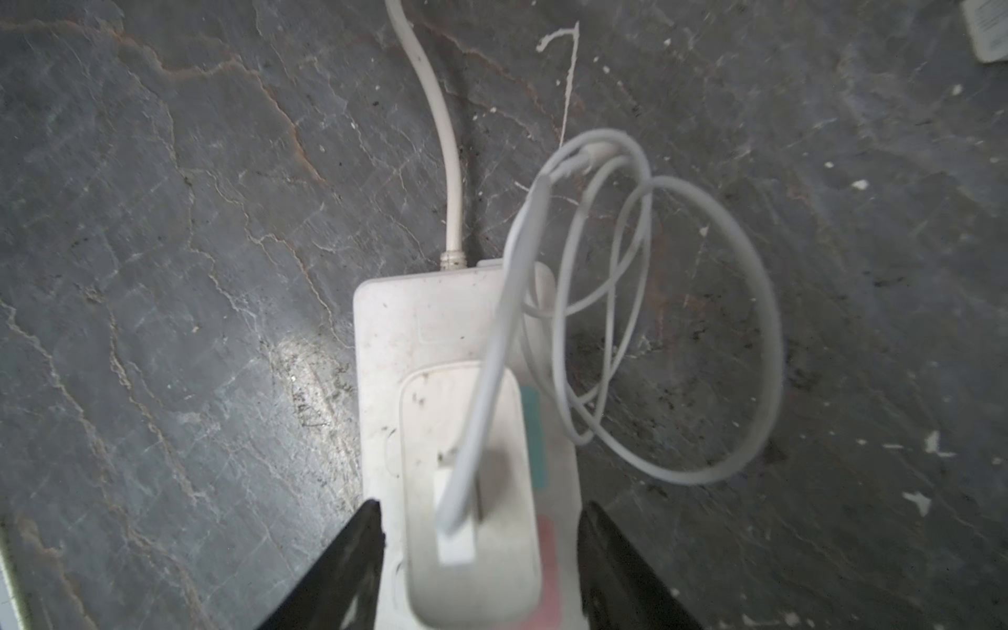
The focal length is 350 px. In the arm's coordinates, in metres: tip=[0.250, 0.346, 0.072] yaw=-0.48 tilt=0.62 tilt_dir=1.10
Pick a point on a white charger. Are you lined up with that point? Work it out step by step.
White charger: pixel (502, 578)
Going straight down, the gripper lands at: (478, 516)
Offset right in the picture ≈ 0.005 m
Offset up in the picture ≈ -0.001 m
Picture right, in the arm's axes = (cos(yaw), sin(yaw)) = (cos(-0.48), sin(-0.48)) = (0.887, -0.462)
Picture up, in the arm's axes = (-sin(yaw), cos(yaw)) = (0.462, 0.887)
Move = offset right · picture right + offset up · picture up = 0.005 · (0.887, -0.462) + (-0.001) · (0.462, 0.887) = (0.004, -0.003) m
New position = tip + move = (0.250, 0.346) + (0.004, -0.003) = (0.254, 0.343) m
Distance to move = √(0.004² + (-0.003)²) = 0.005 m
Lined up (within 0.02 m)? 0.005 < 0.02, so yes
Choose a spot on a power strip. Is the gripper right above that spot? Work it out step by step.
Power strip: pixel (415, 316)
Going straight down, the gripper lands at: (478, 516)
Offset right in the picture ≈ -0.023 m
Offset up in the picture ≈ 0.056 m
Picture right, in the arm's axes = (cos(yaw), sin(yaw)) = (cos(-0.48), sin(-0.48)) = (0.887, -0.462)
Picture up, in the arm's axes = (-sin(yaw), cos(yaw)) = (0.462, 0.887)
Move = offset right · picture right + offset up · picture up = -0.023 · (0.887, -0.462) + 0.056 · (0.462, 0.887) = (0.005, 0.060) m
New position = tip + move = (0.250, 0.346) + (0.005, 0.060) = (0.255, 0.406) m
Distance to move = √(0.005² + 0.060²) = 0.060 m
Lined up (within 0.02 m)? 0.060 ≥ 0.02, so no
